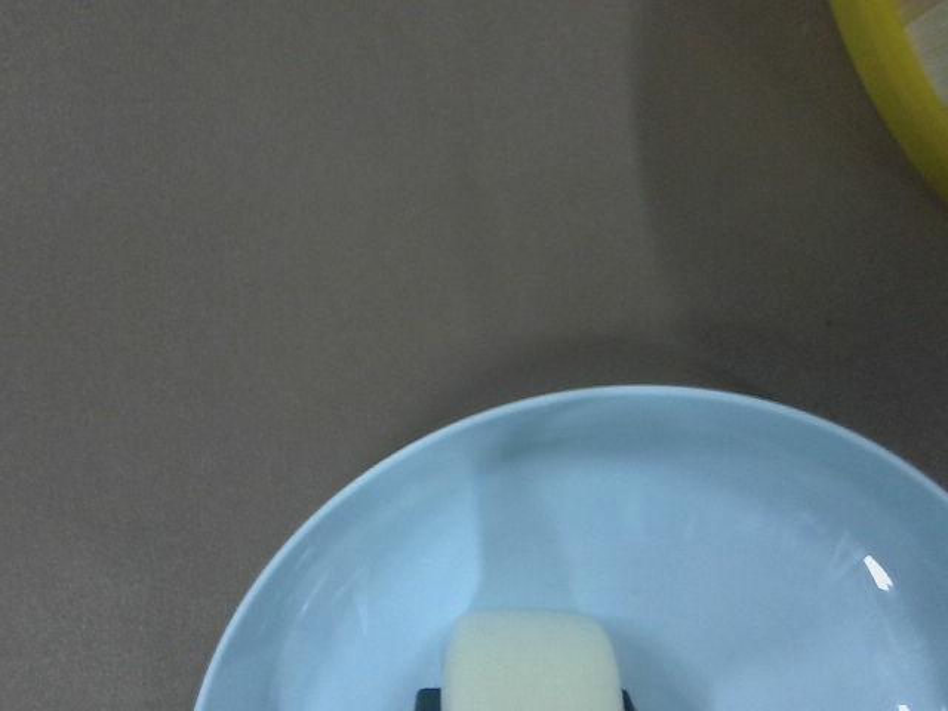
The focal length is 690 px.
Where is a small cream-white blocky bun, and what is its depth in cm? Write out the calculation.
Pixel: (533, 664)
Edge pixels: (445, 660), (613, 660)
Apparent size = 613 - 445 = 168 px
Physical size ≈ 3.3 cm
Distance from the camera = focal length × physical size / apparent size = 690 × 3.3 / 168 = 13.6 cm
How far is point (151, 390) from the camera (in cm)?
15.5
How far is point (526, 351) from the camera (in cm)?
15.2
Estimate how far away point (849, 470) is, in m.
0.135
